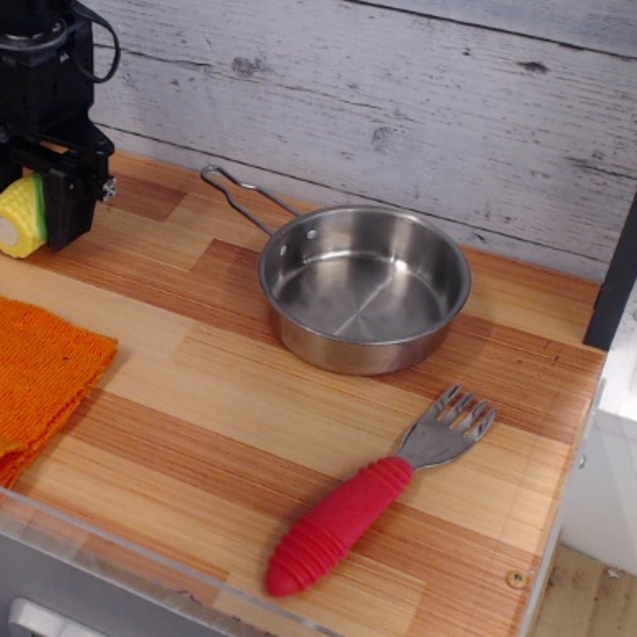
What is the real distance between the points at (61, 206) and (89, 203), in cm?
2.7
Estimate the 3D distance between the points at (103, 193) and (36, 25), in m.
0.083
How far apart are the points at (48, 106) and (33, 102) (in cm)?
1.1
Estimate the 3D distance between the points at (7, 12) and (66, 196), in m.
0.089
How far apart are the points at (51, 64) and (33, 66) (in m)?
0.012
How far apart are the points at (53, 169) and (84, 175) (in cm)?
1.5
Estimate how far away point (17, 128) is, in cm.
47.8
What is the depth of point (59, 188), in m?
0.481
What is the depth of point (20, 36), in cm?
44.9
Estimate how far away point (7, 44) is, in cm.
44.3
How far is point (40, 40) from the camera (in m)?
0.448
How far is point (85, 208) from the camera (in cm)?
51.4
